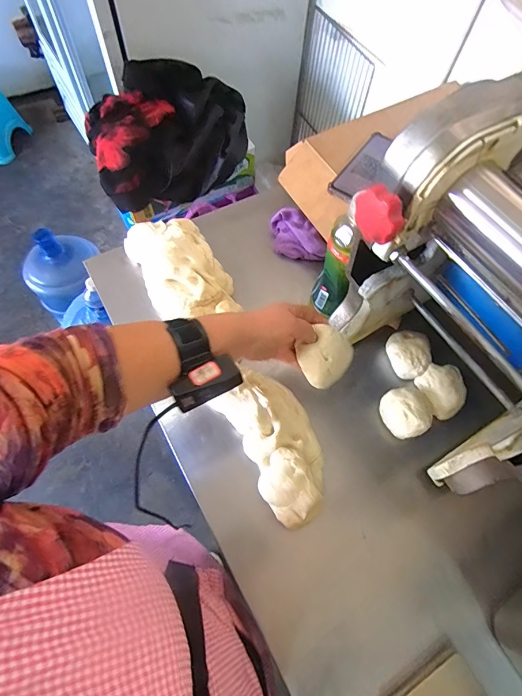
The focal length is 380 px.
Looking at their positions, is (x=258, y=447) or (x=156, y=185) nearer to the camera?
(x=258, y=447)

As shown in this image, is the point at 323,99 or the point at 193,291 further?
the point at 323,99

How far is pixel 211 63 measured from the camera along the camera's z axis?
40.03 inches

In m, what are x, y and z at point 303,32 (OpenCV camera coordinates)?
(0.120, -0.890, 1.079)

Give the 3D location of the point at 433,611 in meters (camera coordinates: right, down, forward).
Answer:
(0.215, 0.327, 0.475)

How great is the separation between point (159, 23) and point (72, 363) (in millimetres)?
932

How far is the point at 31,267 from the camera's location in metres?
1.168

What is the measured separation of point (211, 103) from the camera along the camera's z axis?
0.912m

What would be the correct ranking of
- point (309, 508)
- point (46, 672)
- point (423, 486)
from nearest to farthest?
point (46, 672)
point (309, 508)
point (423, 486)

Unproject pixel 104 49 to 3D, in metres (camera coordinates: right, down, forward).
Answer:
(-0.351, -0.671, 0.859)

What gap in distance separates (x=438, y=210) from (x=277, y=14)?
3.360ft

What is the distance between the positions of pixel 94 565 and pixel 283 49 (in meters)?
1.321

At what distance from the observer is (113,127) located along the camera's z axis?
2.761 feet

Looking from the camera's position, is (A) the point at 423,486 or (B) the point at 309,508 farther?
(A) the point at 423,486

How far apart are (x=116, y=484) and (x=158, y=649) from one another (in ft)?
3.791

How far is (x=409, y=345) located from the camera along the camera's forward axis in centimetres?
56.5

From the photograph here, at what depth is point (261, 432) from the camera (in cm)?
49.2

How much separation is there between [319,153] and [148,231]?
1.079 feet

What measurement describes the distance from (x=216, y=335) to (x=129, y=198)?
613 mm

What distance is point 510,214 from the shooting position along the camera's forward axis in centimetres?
31.4

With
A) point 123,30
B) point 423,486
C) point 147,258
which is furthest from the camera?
point 123,30

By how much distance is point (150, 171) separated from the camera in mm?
857

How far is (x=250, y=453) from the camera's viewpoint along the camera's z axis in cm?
49.8
